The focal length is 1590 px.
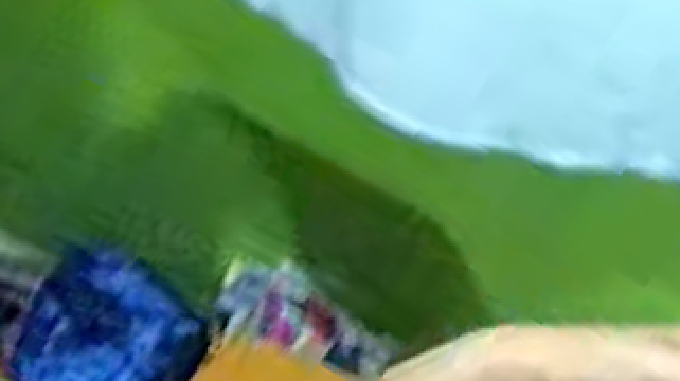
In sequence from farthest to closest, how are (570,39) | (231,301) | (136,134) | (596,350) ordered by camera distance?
(136,134)
(231,301)
(570,39)
(596,350)

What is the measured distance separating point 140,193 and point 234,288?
0.233m

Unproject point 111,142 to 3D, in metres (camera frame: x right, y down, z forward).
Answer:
(-0.251, -0.052, 1.731)

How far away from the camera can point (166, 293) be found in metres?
1.703

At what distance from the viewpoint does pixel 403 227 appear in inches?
61.95

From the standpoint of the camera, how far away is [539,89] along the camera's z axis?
3.696 feet

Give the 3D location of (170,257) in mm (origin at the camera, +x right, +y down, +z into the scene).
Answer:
(-185, 73, 1729)

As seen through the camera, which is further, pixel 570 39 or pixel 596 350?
pixel 570 39

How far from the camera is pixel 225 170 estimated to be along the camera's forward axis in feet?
5.619

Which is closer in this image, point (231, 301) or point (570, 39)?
point (570, 39)

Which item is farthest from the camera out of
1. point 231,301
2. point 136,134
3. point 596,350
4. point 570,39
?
point 136,134

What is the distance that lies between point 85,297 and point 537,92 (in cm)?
70.7

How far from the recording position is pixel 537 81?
1.122 meters

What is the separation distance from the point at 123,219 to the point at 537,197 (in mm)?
481

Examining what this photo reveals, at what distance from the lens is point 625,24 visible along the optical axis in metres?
1.066

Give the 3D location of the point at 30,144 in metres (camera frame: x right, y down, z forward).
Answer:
(-0.342, -0.050, 1.739)

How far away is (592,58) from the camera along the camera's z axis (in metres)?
1.094

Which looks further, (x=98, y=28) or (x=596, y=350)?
(x=98, y=28)

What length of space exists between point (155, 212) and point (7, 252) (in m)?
0.179

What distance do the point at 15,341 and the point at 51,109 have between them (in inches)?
10.30

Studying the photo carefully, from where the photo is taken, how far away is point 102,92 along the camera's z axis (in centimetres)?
172.2

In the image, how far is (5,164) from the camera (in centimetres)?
174.5

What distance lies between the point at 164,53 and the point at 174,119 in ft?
0.241
